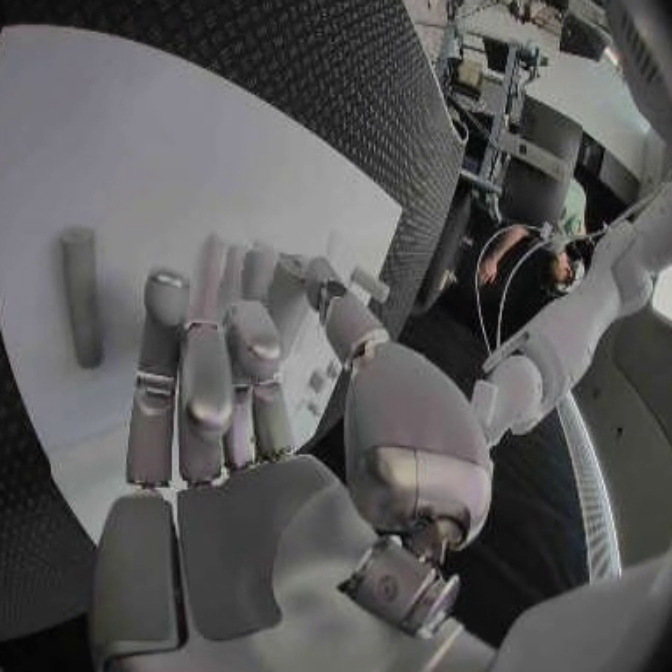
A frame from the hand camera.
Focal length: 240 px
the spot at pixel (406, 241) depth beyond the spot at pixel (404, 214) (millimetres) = 61
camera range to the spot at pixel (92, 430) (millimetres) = 87
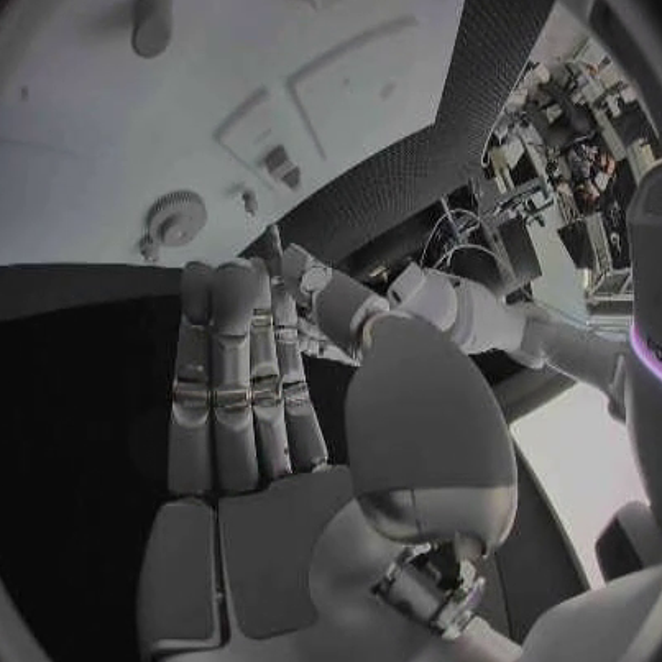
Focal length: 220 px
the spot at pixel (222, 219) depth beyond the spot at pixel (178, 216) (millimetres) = 69
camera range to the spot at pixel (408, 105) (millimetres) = 204
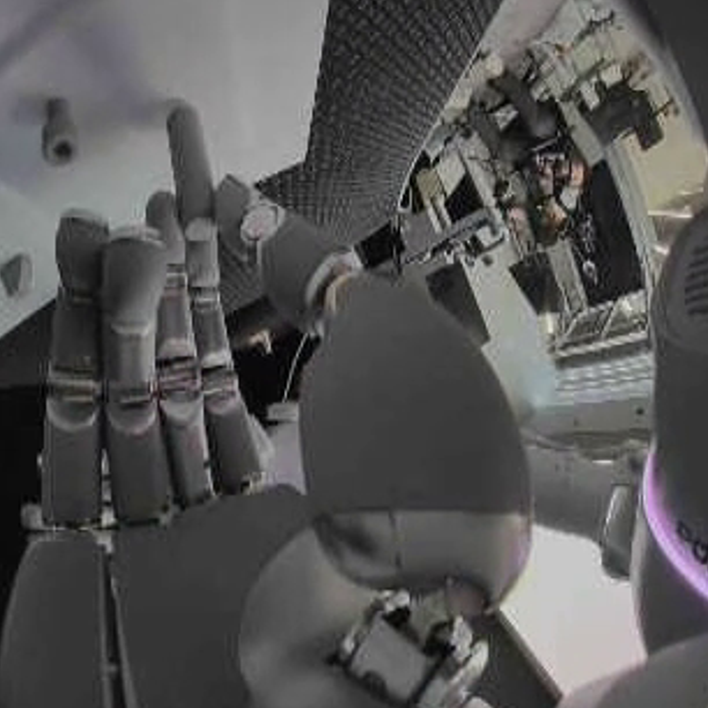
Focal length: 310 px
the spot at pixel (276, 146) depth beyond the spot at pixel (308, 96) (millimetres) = 28
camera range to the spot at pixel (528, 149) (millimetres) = 2181
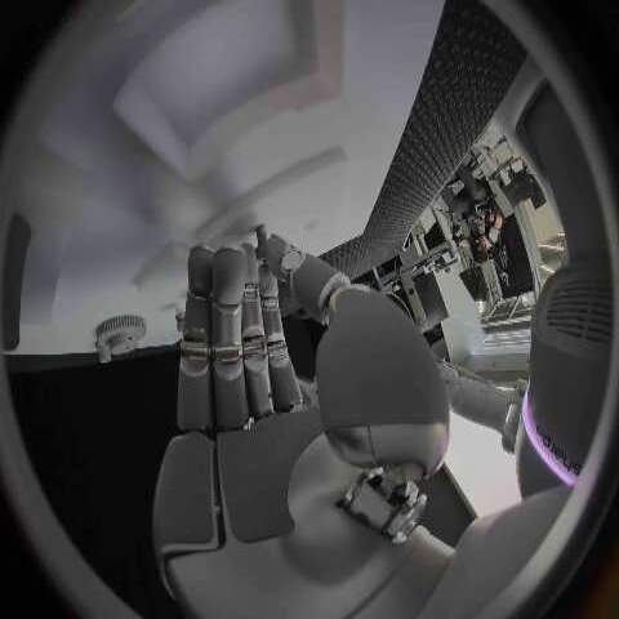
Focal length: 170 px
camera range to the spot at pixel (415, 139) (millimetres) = 115
